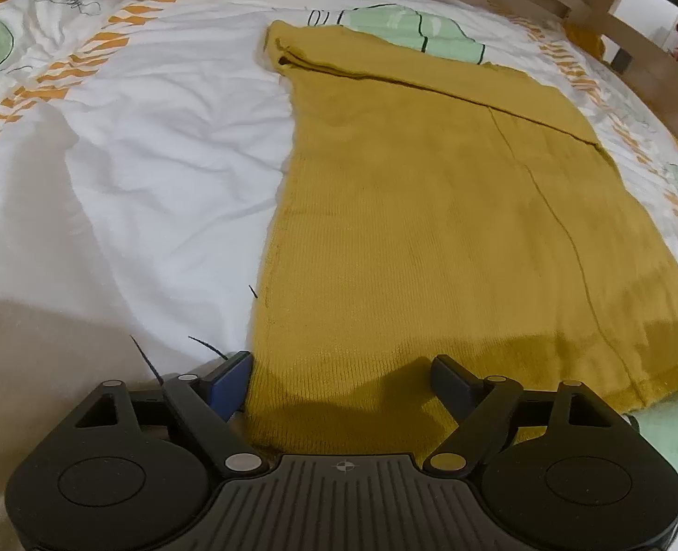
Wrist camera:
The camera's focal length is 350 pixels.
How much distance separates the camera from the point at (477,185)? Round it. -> Approximately 22 cm
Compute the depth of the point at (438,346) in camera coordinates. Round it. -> Approximately 15 cm
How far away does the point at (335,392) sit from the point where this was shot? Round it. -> Approximately 13 cm
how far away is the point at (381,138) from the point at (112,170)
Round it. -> Approximately 18 cm
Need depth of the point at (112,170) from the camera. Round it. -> Approximately 16 cm
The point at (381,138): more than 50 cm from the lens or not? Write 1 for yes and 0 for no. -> 0
